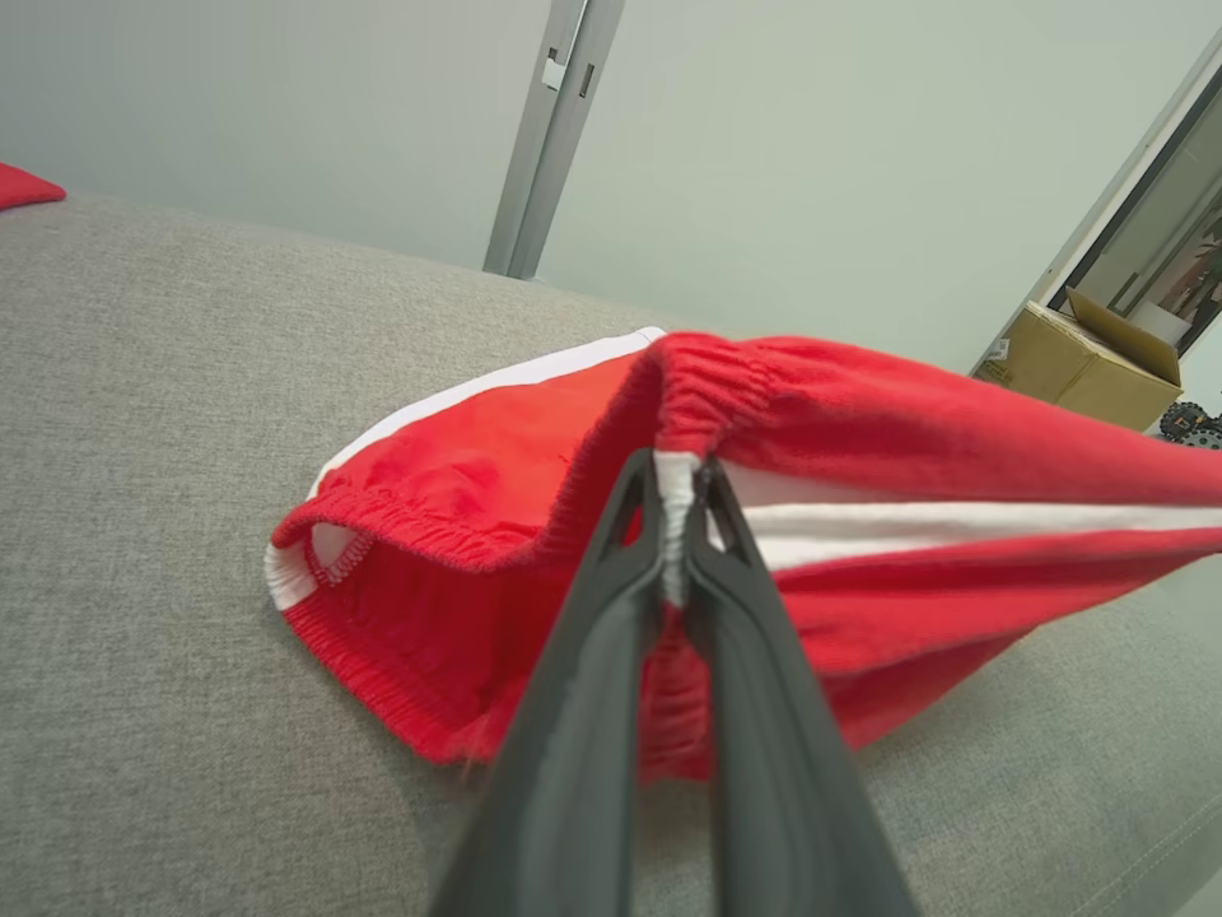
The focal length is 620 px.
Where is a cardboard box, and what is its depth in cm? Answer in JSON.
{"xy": [1091, 364], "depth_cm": 108.2}
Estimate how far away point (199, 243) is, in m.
0.32
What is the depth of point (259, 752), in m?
0.15
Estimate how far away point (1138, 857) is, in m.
0.26
